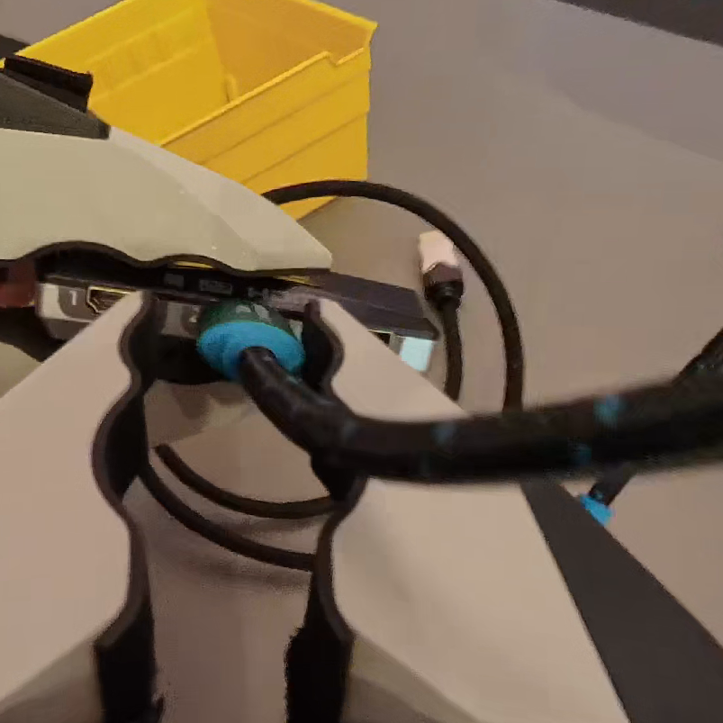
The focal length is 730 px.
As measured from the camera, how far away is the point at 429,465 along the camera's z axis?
0.236 feet

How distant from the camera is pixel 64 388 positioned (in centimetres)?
9.8

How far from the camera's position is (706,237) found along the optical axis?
42.4 centimetres

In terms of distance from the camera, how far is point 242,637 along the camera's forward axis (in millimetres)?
291

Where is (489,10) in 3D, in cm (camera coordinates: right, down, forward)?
(9.5, -29.0, 64.4)

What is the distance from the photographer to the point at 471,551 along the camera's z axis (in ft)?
0.27

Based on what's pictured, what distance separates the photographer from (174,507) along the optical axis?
31.9 centimetres

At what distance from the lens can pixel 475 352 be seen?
38.6 centimetres

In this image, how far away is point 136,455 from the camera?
103 millimetres

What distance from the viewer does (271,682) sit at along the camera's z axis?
0.28 meters
